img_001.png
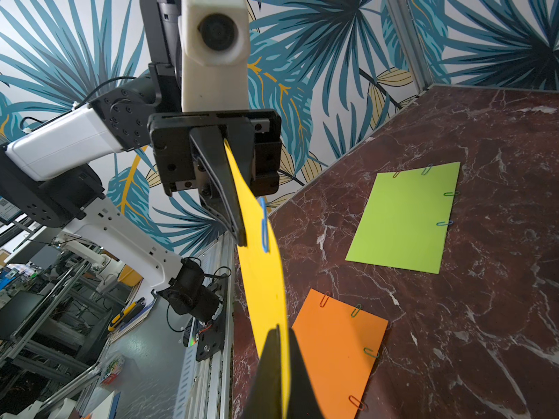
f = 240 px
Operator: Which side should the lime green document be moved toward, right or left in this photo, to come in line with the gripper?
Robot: Left
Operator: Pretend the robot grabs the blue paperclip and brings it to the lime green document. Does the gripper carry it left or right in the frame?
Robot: Right
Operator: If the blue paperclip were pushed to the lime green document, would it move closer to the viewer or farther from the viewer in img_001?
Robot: Farther
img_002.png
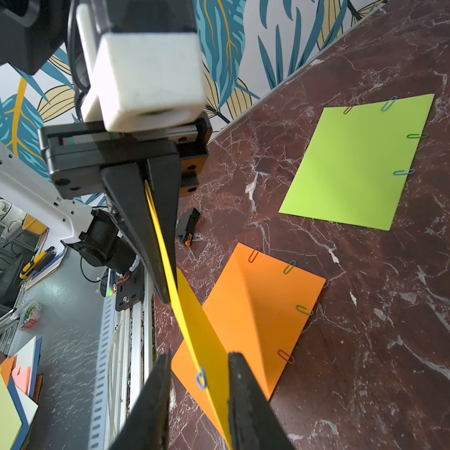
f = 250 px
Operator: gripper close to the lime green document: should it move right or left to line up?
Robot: Right
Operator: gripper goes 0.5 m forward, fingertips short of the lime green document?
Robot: No
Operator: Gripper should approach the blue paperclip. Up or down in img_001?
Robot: Up
